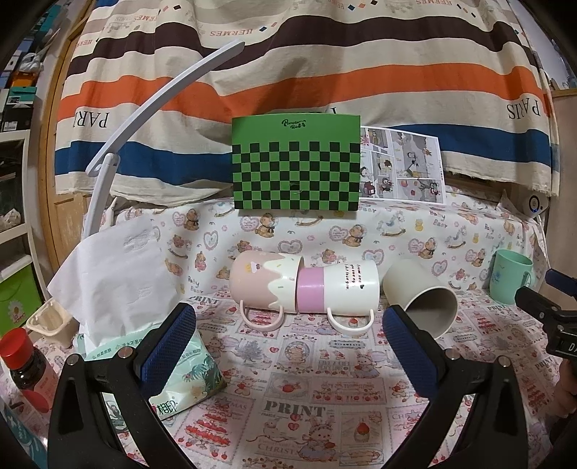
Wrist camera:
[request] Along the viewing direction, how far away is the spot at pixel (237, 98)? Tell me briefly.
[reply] Close to 0.318 meters.
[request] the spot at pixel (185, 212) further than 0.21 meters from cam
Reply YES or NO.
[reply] YES
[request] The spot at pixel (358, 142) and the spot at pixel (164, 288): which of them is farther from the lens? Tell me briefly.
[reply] My answer is the spot at pixel (358, 142).
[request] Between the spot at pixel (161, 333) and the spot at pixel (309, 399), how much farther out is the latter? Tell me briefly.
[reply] It's 0.088 meters farther away.
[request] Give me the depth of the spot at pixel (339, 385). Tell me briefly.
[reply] That's 0.180 meters.
